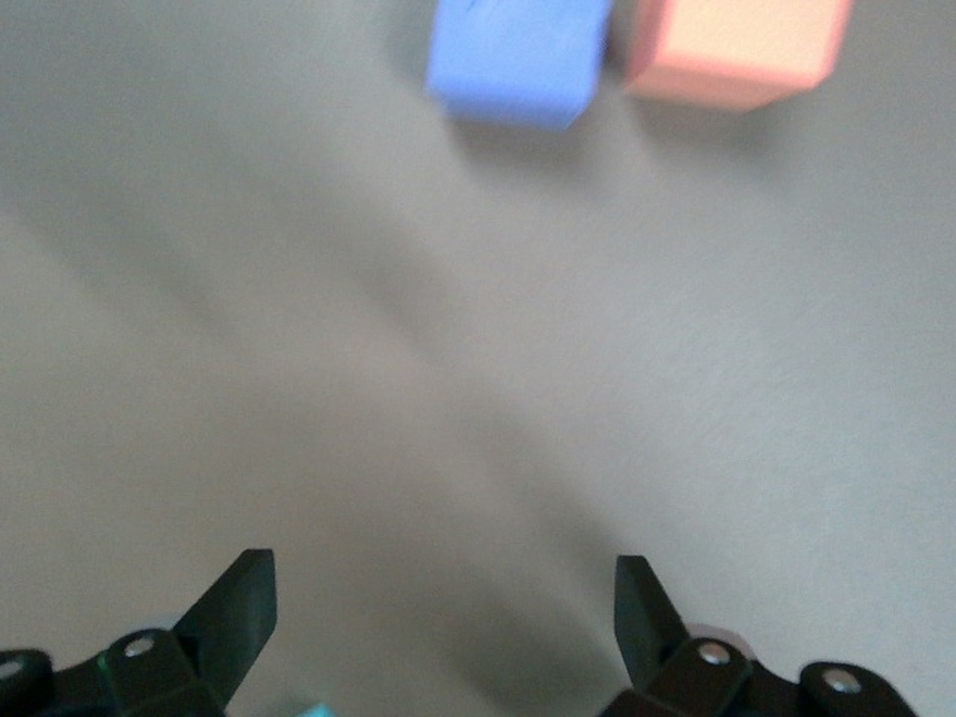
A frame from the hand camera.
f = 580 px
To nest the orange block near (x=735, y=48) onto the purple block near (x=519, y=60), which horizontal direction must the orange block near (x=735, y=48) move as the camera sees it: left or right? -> left
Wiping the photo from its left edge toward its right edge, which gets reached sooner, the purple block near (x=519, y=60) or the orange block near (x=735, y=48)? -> the purple block
